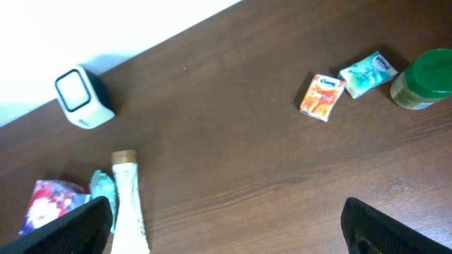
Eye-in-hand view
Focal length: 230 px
For the orange pack at pixel column 325, row 90 to come early in a sideways sweep across the picture, which side should the sweep start on, right or left?
=> right
From the camera's view, which way should the gripper move to reach the white tube at pixel column 129, row 239: left or right?
=> left
With y measured upward from the image's bottom edge, which of the orange pack at pixel column 325, row 90 or the white tube at pixel column 129, row 239 comes first when sorting by y descending?
=> the orange pack
Asked which side of the orange pack at pixel column 325, row 90 the white tube at pixel column 129, row 239 is on, which answer would be a lie, right or left?
=> right
